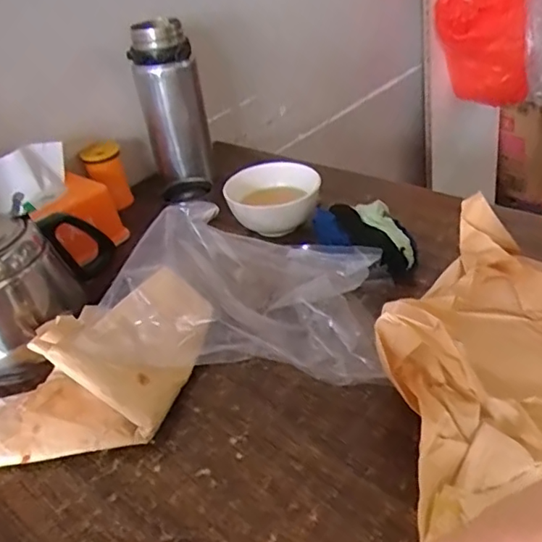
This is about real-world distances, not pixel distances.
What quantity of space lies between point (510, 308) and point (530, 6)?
3.123 feet

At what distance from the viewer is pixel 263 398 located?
43.9 cm

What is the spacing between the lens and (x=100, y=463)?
400 mm

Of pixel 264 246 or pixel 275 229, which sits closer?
pixel 264 246

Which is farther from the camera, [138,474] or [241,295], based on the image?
[241,295]

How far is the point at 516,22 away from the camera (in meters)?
1.160

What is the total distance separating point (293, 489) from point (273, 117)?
73.7 centimetres

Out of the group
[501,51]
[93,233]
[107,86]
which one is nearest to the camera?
[93,233]

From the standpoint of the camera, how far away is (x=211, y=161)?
76.5 cm

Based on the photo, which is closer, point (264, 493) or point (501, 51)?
point (264, 493)

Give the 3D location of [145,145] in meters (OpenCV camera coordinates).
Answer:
(-0.168, -0.168, 0.733)

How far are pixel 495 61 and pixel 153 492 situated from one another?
1.168 meters

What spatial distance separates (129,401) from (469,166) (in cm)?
141.2

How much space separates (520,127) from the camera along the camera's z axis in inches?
62.42

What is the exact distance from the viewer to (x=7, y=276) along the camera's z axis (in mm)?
453

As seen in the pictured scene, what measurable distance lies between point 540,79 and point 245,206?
95.4 centimetres

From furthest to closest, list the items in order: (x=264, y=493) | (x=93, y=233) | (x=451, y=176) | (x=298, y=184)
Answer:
(x=451, y=176), (x=298, y=184), (x=93, y=233), (x=264, y=493)

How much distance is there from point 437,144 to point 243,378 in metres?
1.148

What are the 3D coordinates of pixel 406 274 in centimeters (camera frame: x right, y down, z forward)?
(13.4, 0.4, 54.2)

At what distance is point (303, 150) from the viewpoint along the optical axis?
42.56 inches

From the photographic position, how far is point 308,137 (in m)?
1.081

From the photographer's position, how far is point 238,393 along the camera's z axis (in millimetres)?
447

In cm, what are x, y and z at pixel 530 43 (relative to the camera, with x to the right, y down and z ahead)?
(56.3, -49.2, 118.8)
